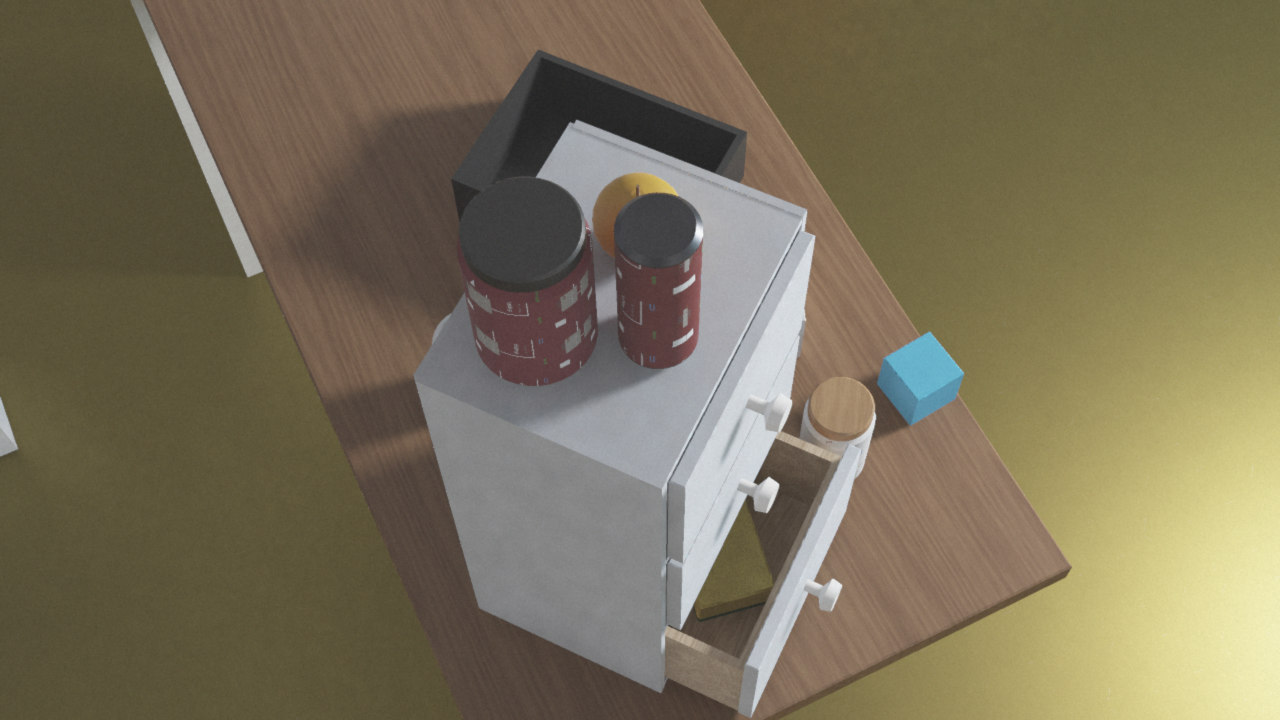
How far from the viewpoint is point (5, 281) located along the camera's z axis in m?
2.678

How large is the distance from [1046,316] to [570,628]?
1475 millimetres

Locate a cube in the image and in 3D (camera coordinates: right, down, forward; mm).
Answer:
[920, 378], at (256, 17, 1491)

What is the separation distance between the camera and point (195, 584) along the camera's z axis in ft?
7.950

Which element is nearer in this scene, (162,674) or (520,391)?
(520,391)

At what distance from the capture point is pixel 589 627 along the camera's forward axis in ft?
4.405

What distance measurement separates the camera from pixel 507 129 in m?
1.639

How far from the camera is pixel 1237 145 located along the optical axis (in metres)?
2.783

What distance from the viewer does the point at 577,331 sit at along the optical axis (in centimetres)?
102.0

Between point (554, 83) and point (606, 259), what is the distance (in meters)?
0.606

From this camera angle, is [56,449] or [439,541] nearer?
[439,541]

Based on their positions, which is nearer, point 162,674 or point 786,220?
point 786,220

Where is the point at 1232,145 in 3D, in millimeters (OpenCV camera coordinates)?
(1010, -366, 2784)

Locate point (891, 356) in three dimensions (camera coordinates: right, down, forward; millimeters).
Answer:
(231, -3, 1502)

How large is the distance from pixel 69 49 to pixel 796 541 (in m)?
2.057

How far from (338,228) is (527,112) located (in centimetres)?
22.6

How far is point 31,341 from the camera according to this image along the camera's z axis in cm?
262.3

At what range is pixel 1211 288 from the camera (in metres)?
2.649
